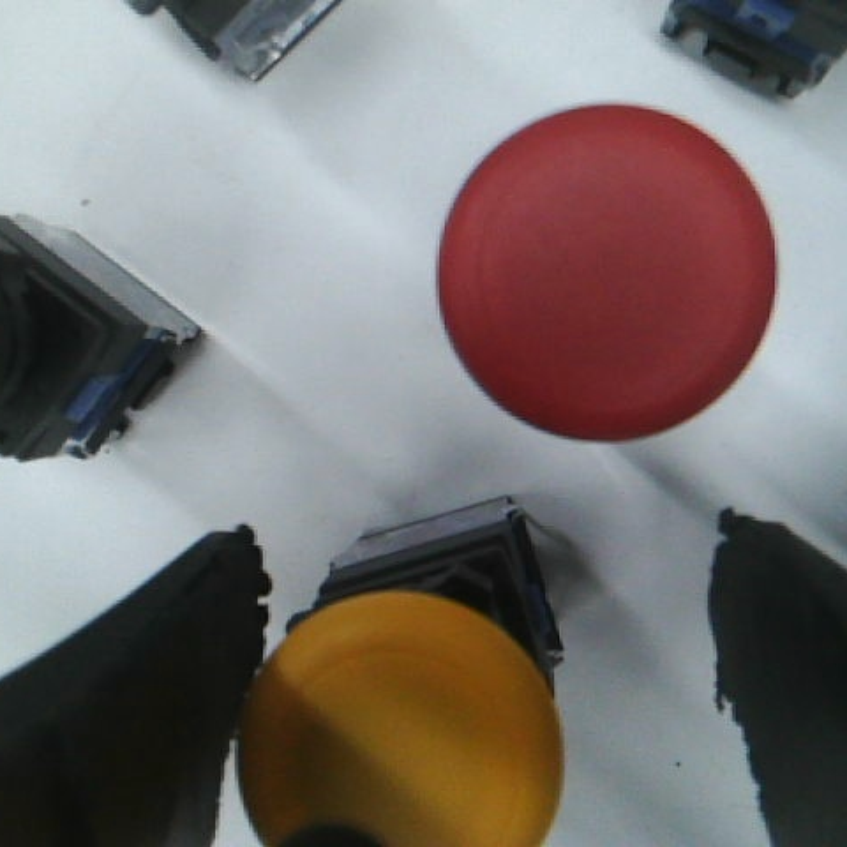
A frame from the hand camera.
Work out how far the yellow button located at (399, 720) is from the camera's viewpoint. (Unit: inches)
3.9 in.

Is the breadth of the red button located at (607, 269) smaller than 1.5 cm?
No.

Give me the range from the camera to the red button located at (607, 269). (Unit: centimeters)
9.6 cm.

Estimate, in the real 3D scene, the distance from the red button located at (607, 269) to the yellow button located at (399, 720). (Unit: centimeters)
5.6 cm.

